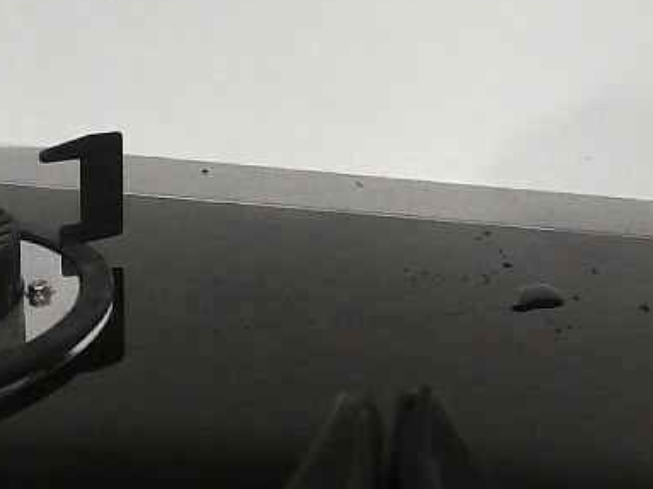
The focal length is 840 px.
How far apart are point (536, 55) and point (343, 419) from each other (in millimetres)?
473

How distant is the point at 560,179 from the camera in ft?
1.846

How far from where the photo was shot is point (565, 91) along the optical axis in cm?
54.1

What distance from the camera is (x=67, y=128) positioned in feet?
1.856

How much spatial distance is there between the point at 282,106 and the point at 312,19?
0.060 m

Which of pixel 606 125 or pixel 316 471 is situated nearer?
pixel 316 471

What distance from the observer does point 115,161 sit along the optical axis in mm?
380

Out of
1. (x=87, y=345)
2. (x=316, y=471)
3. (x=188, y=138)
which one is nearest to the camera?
(x=316, y=471)

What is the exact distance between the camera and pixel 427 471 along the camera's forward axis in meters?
0.090

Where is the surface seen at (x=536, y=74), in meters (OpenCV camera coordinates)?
(0.137, -0.111, 0.538)

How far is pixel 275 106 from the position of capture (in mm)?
553

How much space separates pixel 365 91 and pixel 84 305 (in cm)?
27.2

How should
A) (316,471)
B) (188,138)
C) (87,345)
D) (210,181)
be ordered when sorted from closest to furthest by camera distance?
(316,471)
(87,345)
(210,181)
(188,138)

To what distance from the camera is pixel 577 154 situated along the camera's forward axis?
55.6 cm

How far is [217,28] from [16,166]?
0.487 ft

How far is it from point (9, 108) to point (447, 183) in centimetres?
29.0

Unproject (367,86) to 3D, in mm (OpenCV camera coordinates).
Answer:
(27, -104, 546)

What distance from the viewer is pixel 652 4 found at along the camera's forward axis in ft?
1.700

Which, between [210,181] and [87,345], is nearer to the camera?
[87,345]

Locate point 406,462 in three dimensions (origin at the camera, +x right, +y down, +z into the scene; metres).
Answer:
(0.009, 0.025, 0.097)

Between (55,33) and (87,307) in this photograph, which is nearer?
(87,307)

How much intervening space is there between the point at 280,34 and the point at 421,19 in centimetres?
9.1

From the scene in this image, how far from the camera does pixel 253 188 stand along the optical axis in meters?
0.520
